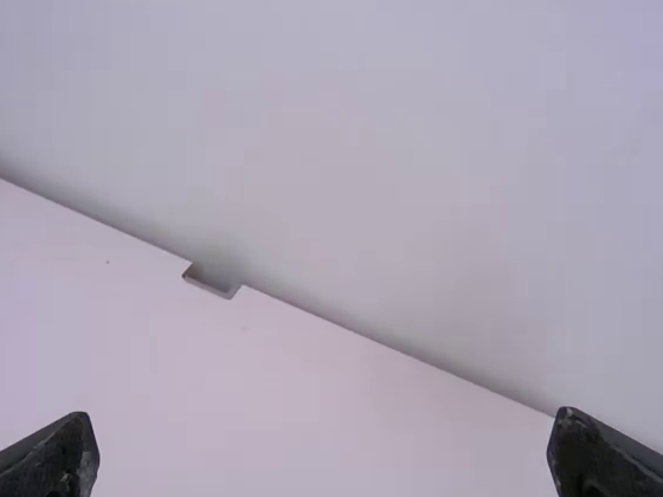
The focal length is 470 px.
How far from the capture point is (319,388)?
0.462m

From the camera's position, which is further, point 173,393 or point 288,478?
point 173,393

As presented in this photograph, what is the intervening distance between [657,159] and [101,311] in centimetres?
51.4

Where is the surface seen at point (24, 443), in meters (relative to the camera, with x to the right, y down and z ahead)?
(-0.052, 0.033, 0.075)

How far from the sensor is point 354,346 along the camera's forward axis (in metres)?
0.518

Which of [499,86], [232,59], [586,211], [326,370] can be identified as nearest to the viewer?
[499,86]

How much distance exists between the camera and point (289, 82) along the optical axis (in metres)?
0.422

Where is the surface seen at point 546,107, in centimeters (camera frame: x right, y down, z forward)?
(16.8, -11.0, 36.9)

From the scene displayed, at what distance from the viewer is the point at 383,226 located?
47.1 centimetres

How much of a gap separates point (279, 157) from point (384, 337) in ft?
0.796

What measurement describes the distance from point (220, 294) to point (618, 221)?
1.305ft

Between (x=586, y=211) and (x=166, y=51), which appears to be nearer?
(x=586, y=211)

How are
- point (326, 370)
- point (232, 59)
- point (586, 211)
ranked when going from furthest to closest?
point (326, 370)
point (232, 59)
point (586, 211)

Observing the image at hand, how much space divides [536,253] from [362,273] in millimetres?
175

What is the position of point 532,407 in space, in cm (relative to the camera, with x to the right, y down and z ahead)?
(23.3, 18.5, 53.5)

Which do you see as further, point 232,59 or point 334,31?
point 232,59

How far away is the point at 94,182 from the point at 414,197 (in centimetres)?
39.3

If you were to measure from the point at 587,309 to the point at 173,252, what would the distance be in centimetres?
47.2

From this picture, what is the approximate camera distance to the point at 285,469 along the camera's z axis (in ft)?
1.284

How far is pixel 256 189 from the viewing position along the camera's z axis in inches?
19.53

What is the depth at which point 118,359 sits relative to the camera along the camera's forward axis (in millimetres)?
428

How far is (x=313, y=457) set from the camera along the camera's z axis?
0.405m

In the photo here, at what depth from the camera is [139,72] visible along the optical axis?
1.528ft
